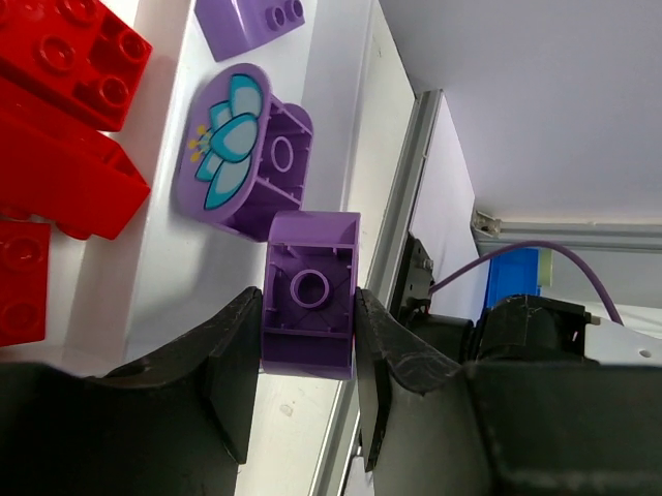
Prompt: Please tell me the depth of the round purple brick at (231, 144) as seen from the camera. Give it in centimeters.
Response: 14.4 centimeters

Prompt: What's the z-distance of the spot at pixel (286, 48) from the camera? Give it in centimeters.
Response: 21.8 centimeters

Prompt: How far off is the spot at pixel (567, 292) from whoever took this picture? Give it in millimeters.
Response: 860 millimeters

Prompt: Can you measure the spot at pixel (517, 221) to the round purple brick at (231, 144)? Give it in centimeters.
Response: 61.7 centimeters

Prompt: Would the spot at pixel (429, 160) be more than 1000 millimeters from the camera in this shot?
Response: no

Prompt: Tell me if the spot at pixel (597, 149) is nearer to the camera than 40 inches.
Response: yes

